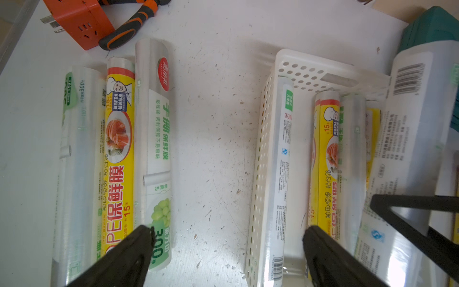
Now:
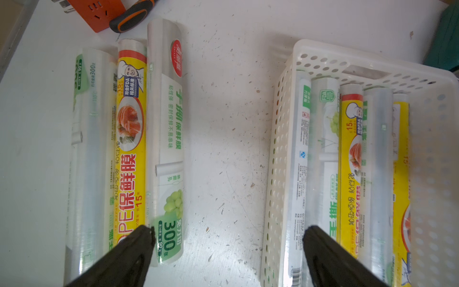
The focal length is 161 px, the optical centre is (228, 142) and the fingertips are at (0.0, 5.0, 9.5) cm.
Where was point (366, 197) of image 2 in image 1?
[342, 193]
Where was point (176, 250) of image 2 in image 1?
[164, 258]
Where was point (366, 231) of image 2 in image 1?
[342, 224]
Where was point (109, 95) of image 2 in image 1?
[98, 109]
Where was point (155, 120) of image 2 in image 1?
[142, 132]
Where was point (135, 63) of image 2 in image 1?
[123, 79]
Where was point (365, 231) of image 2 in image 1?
[341, 224]
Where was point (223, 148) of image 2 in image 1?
[209, 156]
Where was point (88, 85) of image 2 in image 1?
[77, 101]
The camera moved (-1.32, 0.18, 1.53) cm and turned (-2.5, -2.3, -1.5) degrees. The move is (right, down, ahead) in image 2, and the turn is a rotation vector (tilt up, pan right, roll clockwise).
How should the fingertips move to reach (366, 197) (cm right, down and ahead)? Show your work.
Match in image 1: (342, 193)
Lens distortion: small
Without the rotation = (342, 193) rotated by (2.5, 2.3, 1.5) degrees = (349, 190)
Disparity in x = 349 - 366 = -17 px
Pixels from centre = 349 - 228 = 121 px
Depth = (focal length · move right - pixels from centre · move ahead) / disparity = (161 · (-1.32) - 121 · 1.53) / (-17) = (-212.52 - 185.13) / (-17) = -397.65 / (-17) = 23.4 cm
Right of the camera ≈ 20.2 cm
Down from the camera ≈ 7.5 cm
From the fingertips = (right, down, depth) - fingertips = (20.2, 7.5, 23.4) - (0.0, 5.0, 9.5) = (20.2, 2.5, 13.9) cm
If I closed now, would that point be between the fingertips? no
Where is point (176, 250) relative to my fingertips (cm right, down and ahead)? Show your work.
Match in image 1: (164, 258)
Lens distortion: small
Without the rotation = (164, 258) rotated by (2.5, 2.3, 1.5) degrees = (170, 244)
Disparity in x = 170 - 176 = -6 px, too small to triangulate
Estimated depth ≈ 19.8 cm
Right of the camera ≈ -6.5 cm
Down from the camera ≈ 12.5 cm
From the fingertips = (right, down, depth) - fingertips = (-6.5, 12.5, 19.8) - (0.0, 5.0, 9.5) = (-6.5, 7.5, 10.3) cm
If I closed now, would that point be between the fingertips? no
